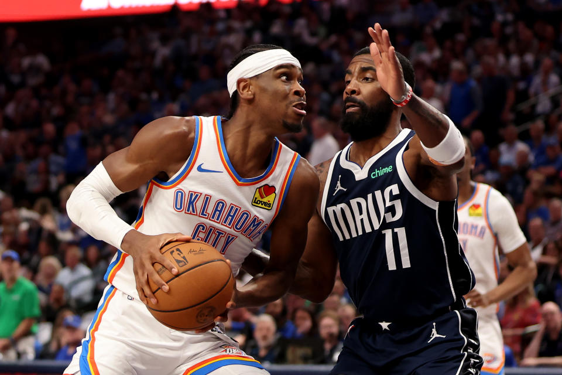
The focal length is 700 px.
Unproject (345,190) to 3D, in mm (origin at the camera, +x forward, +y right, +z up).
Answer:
(3729, 344, -17)

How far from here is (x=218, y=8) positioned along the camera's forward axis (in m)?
16.3

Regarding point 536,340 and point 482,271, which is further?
point 536,340

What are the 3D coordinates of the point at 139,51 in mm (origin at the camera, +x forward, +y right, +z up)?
(16625, -3367, 3228)

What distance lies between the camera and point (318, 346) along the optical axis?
741 cm

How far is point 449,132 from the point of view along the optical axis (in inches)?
124

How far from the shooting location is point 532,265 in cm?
566

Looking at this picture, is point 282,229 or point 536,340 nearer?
point 282,229

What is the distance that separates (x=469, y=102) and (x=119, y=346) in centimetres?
881

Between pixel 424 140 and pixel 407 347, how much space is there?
1029 mm

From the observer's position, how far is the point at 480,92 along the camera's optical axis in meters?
10.9

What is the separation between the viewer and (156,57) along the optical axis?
16188 millimetres

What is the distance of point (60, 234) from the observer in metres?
11.9

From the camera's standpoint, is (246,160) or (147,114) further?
(147,114)

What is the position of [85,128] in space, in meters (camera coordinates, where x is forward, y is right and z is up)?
(14.68, -4.09, 1.24)

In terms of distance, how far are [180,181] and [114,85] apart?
519 inches

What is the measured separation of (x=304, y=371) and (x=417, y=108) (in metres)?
3.97

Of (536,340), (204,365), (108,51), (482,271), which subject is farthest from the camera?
(108,51)

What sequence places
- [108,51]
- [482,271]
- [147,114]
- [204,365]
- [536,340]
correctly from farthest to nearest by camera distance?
[108,51] > [147,114] > [536,340] > [482,271] > [204,365]

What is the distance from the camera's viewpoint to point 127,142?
13.4 metres

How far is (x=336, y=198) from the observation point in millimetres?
3760

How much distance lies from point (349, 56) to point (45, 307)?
7.04 metres

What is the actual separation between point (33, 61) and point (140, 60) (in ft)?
9.00
